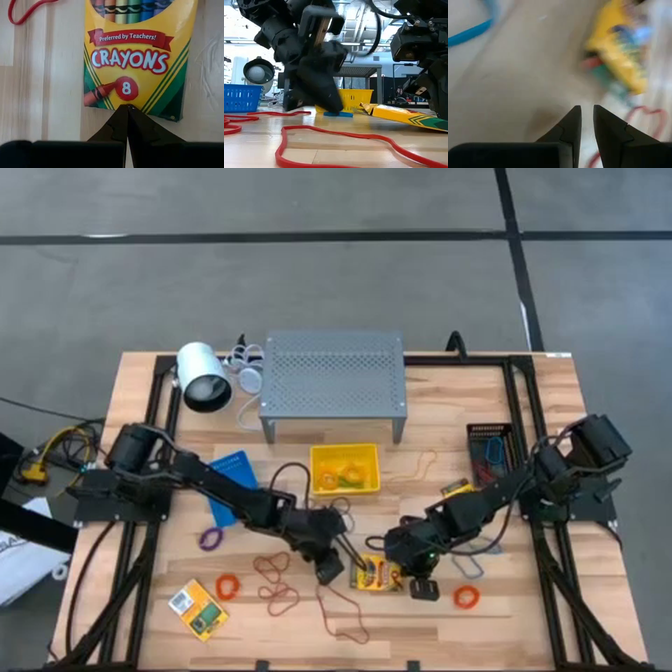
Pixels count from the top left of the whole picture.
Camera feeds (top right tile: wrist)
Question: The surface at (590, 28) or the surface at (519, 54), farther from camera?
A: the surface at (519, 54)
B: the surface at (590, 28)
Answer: B

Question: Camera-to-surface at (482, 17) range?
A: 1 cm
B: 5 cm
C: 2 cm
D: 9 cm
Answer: D

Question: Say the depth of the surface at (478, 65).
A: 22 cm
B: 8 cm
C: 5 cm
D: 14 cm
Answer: B

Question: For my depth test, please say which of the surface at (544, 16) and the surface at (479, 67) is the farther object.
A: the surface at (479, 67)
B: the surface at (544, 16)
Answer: B

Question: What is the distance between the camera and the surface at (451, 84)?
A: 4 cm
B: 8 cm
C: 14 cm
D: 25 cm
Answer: B

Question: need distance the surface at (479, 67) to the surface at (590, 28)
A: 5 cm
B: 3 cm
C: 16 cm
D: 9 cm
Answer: D

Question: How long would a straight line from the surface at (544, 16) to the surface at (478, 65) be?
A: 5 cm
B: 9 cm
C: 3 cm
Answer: A

